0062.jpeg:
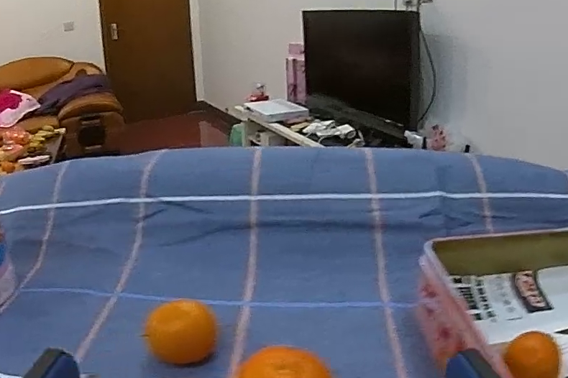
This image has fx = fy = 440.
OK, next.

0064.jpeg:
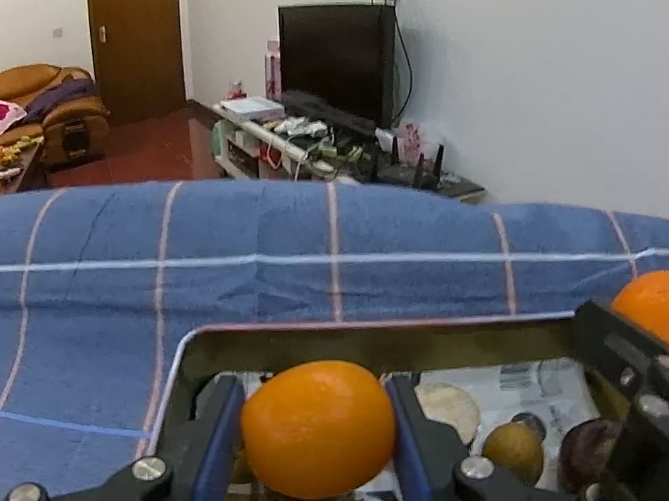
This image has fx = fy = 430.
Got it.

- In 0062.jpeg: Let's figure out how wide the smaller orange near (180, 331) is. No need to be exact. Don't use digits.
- Four centimetres
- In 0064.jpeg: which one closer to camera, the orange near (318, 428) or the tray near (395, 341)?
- The orange
